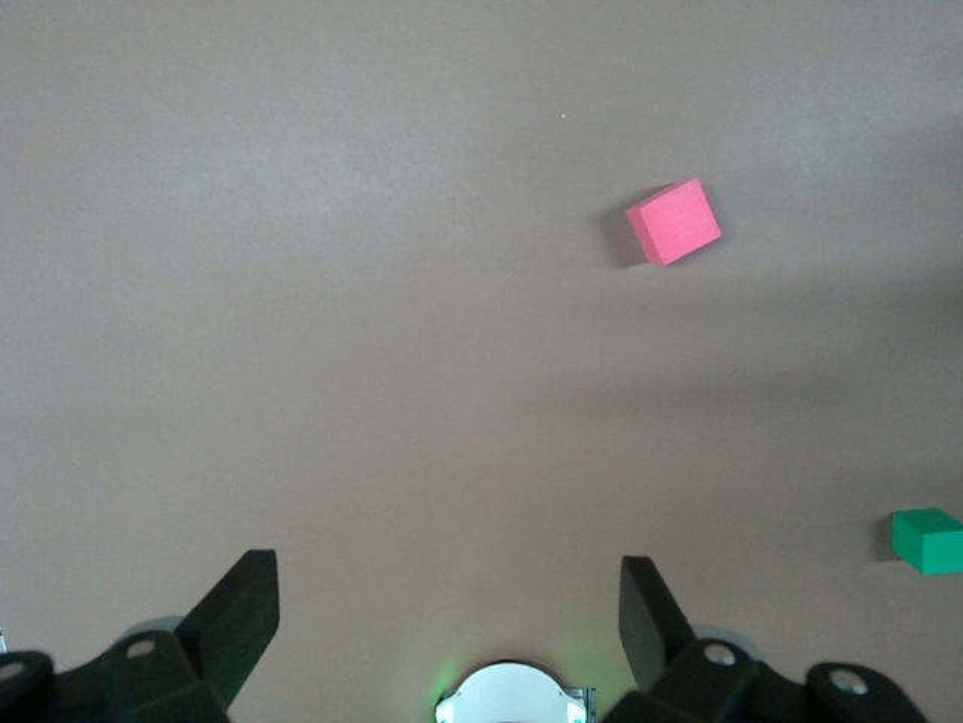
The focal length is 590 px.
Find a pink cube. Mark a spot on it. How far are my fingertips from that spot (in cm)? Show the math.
Where the fingertips would meet: pixel (449, 588), depth ≈ 16.4 cm
Pink cube: pixel (673, 222), depth ≈ 53.6 cm
Ahead = object depth − fingertip depth = 53.6 − 16.4 = 37.2 cm
Right of the fingertips ≈ 18.3 cm
Down from the fingertips ≈ -19.7 cm
Total distance = √(ahead² + right² + down²) = √(37.2² + 18.3² + (-19.7)²) = 45.9 cm
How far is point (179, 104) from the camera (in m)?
0.580
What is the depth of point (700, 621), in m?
0.698
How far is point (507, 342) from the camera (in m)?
0.626
